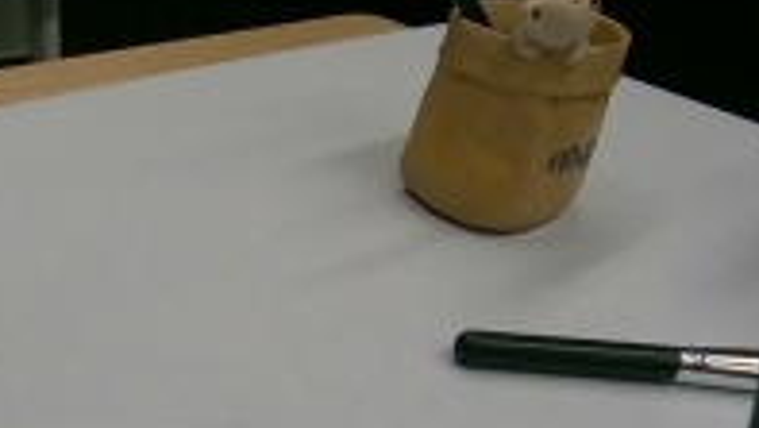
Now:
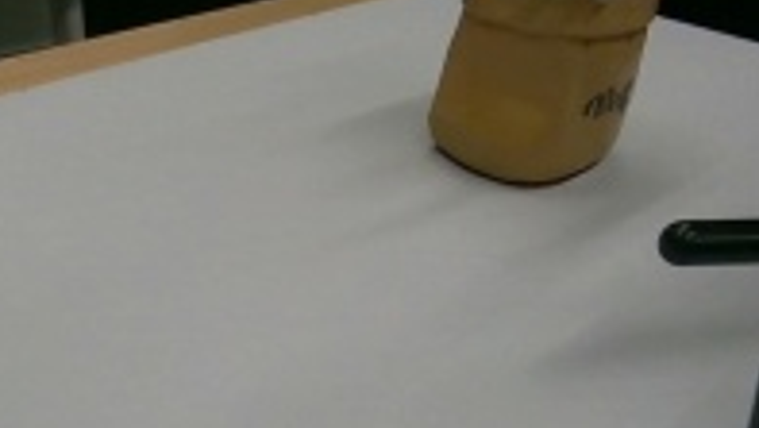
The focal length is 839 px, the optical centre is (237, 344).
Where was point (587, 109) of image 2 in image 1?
[551, 164]
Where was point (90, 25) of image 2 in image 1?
[66, 41]
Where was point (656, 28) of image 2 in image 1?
[620, 90]
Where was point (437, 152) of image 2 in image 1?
[407, 195]
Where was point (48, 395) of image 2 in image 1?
[21, 415]
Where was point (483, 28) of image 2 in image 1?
[457, 81]
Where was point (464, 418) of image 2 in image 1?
out of view
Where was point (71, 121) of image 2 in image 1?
[51, 141]
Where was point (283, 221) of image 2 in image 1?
[257, 254]
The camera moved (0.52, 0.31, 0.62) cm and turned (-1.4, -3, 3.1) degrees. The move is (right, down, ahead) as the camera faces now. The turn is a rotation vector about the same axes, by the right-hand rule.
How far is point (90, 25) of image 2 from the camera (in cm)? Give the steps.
Same point in image 1: (66, 41)
Lens distortion: small
Without the rotation = (66, 41) rotated by (1.4, 3, -3.1) degrees = (93, 29)
Parallax in y = 29 − 25 = 4 px, too small to triangulate
Depth ≈ 175.4 cm
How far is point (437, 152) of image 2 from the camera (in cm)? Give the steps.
Same point in image 1: (407, 195)
Lens distortion: small
Without the rotation = (407, 195) rotated by (1.4, 3, -3.1) degrees = (445, 162)
Parallax in y = 162 − 152 = 10 px
Pixels from centre = 162 − 344 = -182 px
Depth = (focal length × move down − pixels from centre × move ahead) / parallax = (839 × 0.31 − (-182) × 0.62) / 10 = (260.09 − (-112.84)) / 10 = 372.93 / 10 = 37.3 cm
